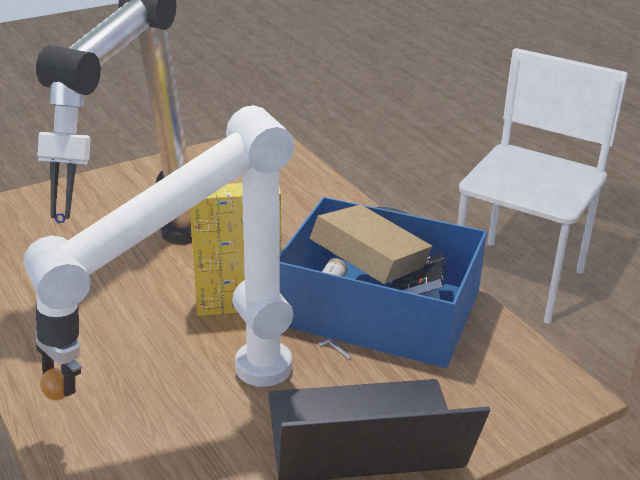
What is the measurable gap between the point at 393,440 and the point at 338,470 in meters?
0.138

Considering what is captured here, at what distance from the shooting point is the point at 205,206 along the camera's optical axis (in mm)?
1956

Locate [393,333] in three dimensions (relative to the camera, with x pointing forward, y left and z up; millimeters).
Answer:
(1977, -156, -199)

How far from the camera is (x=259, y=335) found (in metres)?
1.839

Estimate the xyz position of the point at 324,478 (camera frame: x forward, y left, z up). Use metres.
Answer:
(1.703, -0.008, -0.437)

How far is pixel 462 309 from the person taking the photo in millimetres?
2004

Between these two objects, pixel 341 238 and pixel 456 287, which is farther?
pixel 456 287

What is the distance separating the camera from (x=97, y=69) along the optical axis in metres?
1.856

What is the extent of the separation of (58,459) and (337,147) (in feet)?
9.939

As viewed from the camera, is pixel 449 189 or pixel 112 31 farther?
pixel 449 189

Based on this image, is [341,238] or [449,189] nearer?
[341,238]

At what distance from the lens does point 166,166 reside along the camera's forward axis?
2.247m

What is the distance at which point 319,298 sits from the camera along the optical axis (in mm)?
2002

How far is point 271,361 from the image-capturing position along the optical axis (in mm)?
1912

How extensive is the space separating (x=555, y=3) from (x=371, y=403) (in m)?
5.224

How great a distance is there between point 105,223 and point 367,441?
1.922ft

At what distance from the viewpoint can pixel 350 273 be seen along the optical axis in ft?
7.399
